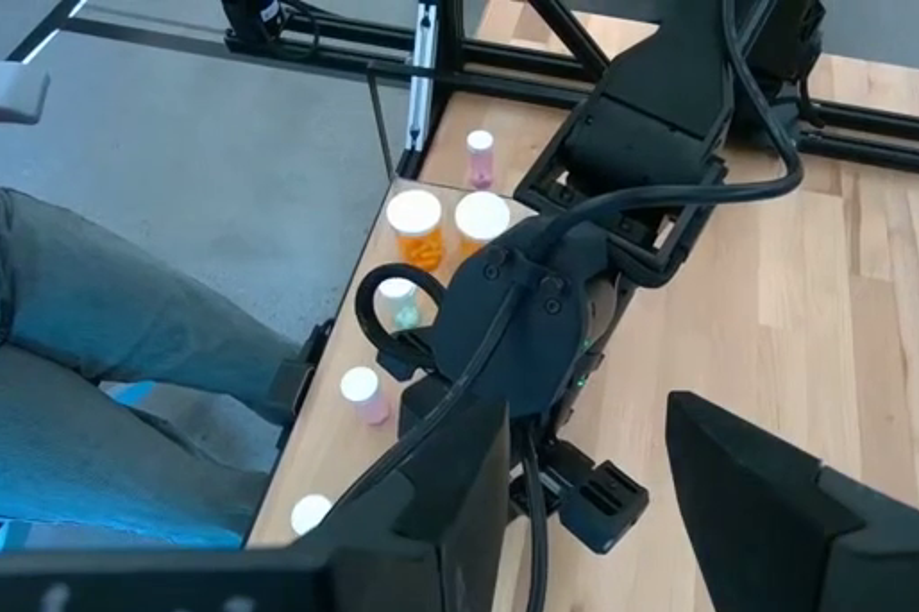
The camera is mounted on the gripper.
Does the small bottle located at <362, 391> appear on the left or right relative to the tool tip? Left
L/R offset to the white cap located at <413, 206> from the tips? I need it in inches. Left 4.7 inches
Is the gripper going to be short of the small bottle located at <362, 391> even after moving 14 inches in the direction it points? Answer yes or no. No
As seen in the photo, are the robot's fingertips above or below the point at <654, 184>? Below
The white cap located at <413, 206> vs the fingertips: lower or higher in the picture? Higher
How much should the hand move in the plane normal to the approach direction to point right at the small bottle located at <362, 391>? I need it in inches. Left 5.5 inches; down 5.4 inches
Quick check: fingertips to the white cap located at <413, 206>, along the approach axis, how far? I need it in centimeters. 39.5 centimeters
